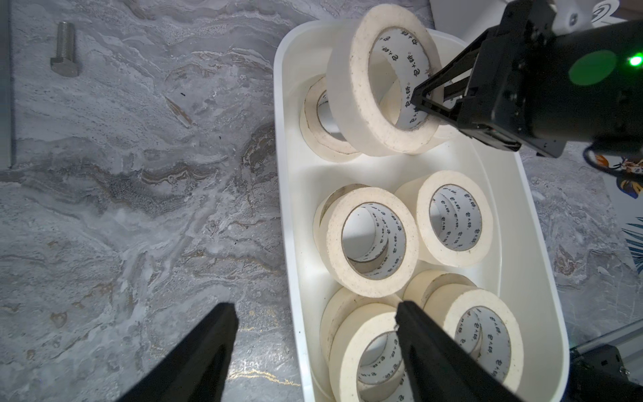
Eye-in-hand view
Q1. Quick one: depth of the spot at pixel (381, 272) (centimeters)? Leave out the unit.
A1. 26.3

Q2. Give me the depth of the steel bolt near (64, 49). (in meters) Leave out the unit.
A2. 0.269

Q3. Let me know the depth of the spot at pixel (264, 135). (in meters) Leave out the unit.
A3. 0.322

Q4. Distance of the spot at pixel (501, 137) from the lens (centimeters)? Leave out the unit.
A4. 16.4

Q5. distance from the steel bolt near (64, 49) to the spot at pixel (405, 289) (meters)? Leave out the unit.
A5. 0.523

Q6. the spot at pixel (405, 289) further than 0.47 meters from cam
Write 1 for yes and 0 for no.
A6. 0

